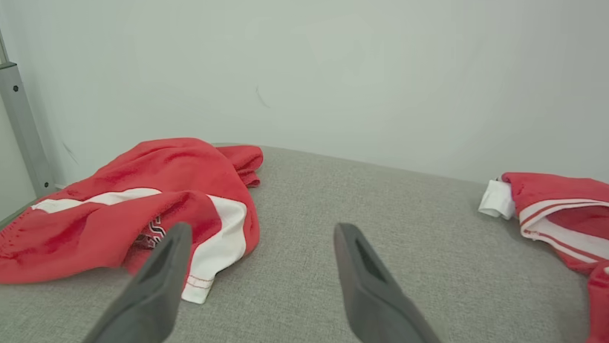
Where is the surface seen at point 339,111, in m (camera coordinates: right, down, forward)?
(0.052, -0.091, 0.591)

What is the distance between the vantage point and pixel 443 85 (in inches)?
21.66

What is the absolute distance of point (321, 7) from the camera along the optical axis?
0.544m

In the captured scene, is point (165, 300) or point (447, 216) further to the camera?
point (447, 216)

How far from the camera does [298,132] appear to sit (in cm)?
61.6

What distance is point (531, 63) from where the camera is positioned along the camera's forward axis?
1.711 feet

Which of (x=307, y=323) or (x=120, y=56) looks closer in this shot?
(x=307, y=323)

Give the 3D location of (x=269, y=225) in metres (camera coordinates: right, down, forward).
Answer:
(-0.029, 0.045, 0.296)

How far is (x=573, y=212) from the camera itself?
0.295 m

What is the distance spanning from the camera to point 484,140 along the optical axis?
0.565 meters

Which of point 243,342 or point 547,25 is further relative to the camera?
point 547,25

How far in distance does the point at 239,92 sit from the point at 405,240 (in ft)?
1.345

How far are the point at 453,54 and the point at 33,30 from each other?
69.5 centimetres

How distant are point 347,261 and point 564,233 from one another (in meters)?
0.279

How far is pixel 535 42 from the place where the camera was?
20.18 inches

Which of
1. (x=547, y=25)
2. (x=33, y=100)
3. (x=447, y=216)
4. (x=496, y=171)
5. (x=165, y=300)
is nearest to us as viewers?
(x=165, y=300)

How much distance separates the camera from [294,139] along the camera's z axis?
62.1cm

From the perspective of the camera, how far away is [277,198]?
0.336 meters

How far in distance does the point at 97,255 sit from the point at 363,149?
0.459 m

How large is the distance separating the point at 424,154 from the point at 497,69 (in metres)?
0.143

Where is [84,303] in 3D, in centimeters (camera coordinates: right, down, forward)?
(-14.5, 8.5, 21.3)

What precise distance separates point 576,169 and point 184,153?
543mm

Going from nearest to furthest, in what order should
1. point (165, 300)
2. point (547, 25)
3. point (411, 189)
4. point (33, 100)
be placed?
point (165, 300) → point (411, 189) → point (547, 25) → point (33, 100)
